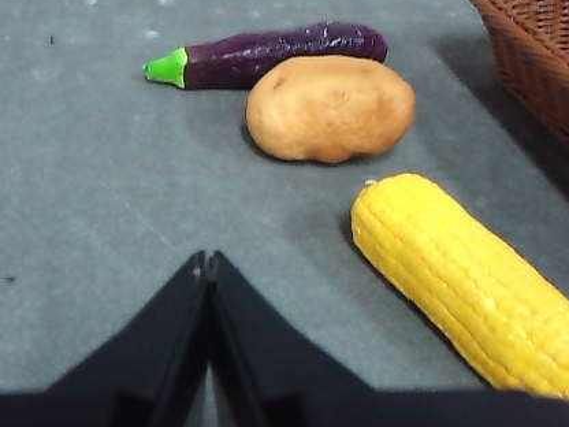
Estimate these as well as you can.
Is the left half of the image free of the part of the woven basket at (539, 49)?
yes

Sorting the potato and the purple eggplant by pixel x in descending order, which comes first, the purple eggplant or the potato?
the potato

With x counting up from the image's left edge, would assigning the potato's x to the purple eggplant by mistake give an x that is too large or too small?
too large

